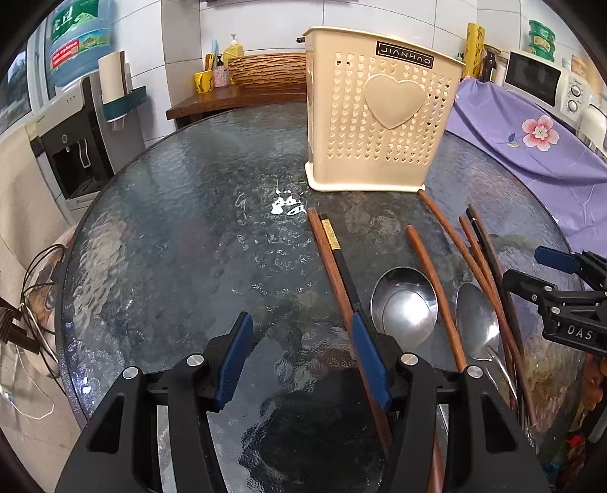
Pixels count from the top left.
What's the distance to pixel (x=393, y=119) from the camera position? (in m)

Pixel (x=393, y=119) sits 0.166 metres from the camera.

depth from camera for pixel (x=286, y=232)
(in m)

The distance from the camera to pixel (x=286, y=232) is 0.185 metres.

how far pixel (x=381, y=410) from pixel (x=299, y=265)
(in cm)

The distance of pixel (x=381, y=410) from pixel (x=299, y=265) is about 10.9 centimetres.

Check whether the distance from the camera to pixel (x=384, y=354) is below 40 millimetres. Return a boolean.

false

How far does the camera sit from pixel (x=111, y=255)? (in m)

The camera is separated from pixel (x=111, y=255) by 0.165 metres.

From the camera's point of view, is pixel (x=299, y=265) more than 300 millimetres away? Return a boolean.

false

